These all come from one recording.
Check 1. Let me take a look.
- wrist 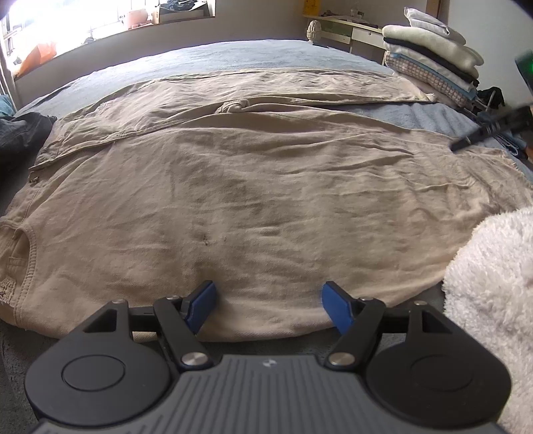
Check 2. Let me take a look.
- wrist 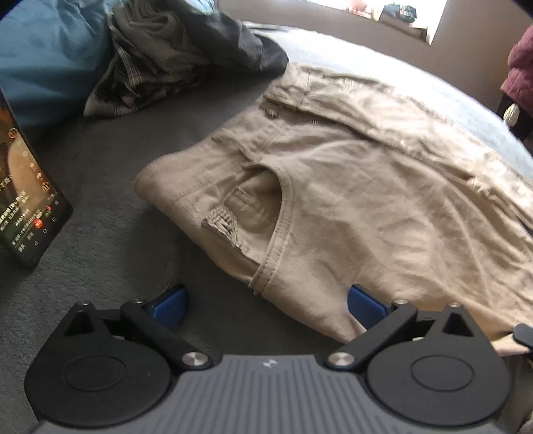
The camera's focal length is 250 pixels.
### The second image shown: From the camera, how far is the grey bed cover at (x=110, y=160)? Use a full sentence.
The distance between the lens and the grey bed cover at (x=110, y=160) is 20.4 centimetres.

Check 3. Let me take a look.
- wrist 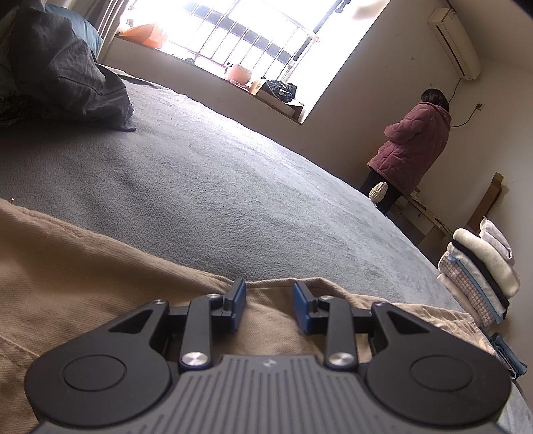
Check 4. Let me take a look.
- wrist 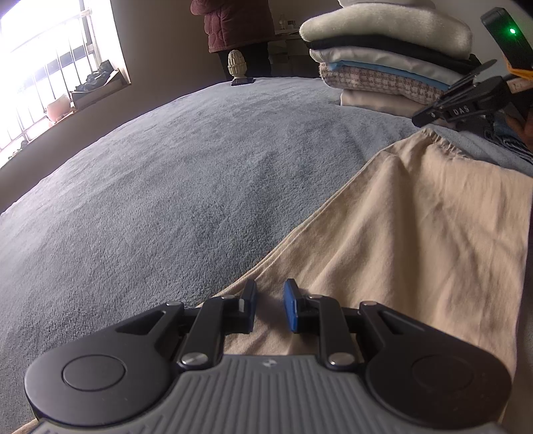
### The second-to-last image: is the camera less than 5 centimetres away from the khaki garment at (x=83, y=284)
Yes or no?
No.

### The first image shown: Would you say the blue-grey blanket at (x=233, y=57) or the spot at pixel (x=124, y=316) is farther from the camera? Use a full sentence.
From the camera's viewpoint, the farther of the blue-grey blanket at (x=233, y=57) and the spot at pixel (x=124, y=316) is the blue-grey blanket at (x=233, y=57).

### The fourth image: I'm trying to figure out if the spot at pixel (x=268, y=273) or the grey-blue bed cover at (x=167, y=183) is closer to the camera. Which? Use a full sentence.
Comparing the spot at pixel (x=268, y=273) with the grey-blue bed cover at (x=167, y=183), the nearer to the camera is the spot at pixel (x=268, y=273).

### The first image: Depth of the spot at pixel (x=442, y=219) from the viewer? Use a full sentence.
Relative to the camera, the spot at pixel (x=442, y=219) sits at a depth of 20.5 centimetres.

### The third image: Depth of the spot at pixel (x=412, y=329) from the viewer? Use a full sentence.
The spot at pixel (x=412, y=329) lies at roughly 7.0 centimetres from the camera.

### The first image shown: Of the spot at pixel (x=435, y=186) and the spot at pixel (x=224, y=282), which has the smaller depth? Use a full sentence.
Out of the spot at pixel (x=435, y=186) and the spot at pixel (x=224, y=282), closest to the camera is the spot at pixel (x=224, y=282).

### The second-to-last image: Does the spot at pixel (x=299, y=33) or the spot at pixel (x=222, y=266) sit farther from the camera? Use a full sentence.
Of the spot at pixel (x=299, y=33) and the spot at pixel (x=222, y=266), the camera is farther from the spot at pixel (x=299, y=33).

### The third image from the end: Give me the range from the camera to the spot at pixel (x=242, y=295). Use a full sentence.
The scene depth at the spot at pixel (x=242, y=295) is 14.9 centimetres.

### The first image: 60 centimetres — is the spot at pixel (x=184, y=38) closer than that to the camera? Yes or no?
No.

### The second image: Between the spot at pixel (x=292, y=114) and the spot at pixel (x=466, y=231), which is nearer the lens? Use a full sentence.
Of the spot at pixel (x=466, y=231) and the spot at pixel (x=292, y=114), the lower depth value goes to the spot at pixel (x=466, y=231).

